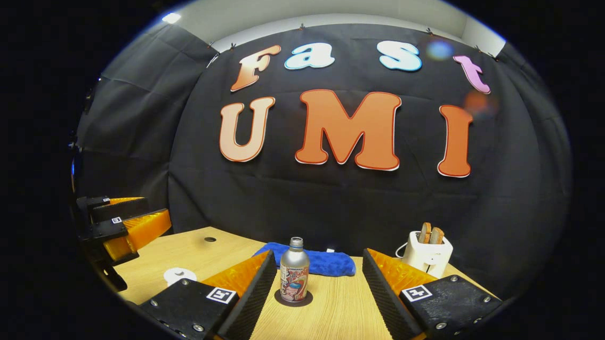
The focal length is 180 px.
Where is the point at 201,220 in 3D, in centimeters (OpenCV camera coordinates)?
(-46.6, 25.0, 64.8)

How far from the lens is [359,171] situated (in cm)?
47.1

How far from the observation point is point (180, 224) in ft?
1.942

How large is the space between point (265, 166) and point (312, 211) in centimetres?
22.9

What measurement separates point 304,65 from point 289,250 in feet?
2.347

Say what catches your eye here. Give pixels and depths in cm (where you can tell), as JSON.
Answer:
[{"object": "silver metal water bottle", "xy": [294, 277]}, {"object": "dark round coaster", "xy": [304, 301], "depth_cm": 24.5}]

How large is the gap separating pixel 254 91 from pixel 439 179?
770 mm

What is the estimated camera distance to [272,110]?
58.0 cm

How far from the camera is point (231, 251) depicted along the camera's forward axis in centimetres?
45.9

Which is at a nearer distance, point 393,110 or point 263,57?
point 393,110

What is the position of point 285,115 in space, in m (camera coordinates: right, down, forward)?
(-0.059, -0.211, 0.558)

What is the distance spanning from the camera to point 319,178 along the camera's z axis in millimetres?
511

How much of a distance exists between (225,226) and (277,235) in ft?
0.840

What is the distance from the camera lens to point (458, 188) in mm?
352

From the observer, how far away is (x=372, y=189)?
1.500 feet

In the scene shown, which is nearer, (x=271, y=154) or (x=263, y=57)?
(x=271, y=154)

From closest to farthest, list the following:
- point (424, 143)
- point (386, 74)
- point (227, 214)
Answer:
point (424, 143) < point (386, 74) < point (227, 214)

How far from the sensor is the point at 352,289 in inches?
11.51
